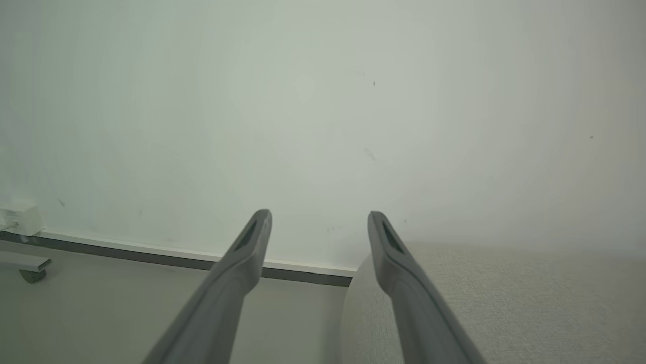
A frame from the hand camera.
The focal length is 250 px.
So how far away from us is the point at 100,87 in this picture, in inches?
Approx. 22.4 inches

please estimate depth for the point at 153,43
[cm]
Approx. 52.8 centimetres

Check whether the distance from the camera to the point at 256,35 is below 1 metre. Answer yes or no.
Yes

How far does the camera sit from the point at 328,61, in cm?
Approx. 52.7 centimetres

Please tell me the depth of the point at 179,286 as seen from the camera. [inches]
Approx. 28.2 inches

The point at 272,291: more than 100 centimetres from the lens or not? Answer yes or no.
No

